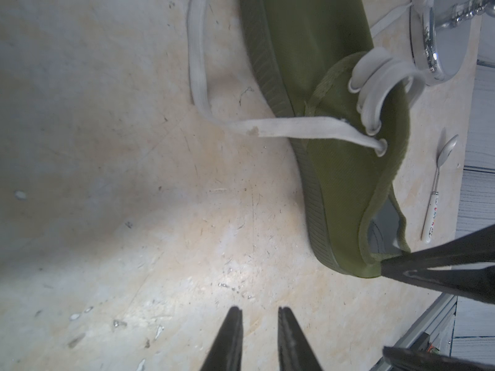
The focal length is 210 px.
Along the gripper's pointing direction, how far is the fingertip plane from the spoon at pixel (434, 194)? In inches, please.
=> 10.6 in
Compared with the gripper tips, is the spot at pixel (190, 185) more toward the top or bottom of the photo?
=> Top
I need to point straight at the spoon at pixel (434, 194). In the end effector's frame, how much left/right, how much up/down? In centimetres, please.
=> Right 32.2 cm, then down 7.5 cm
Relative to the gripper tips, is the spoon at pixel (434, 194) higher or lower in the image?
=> Higher
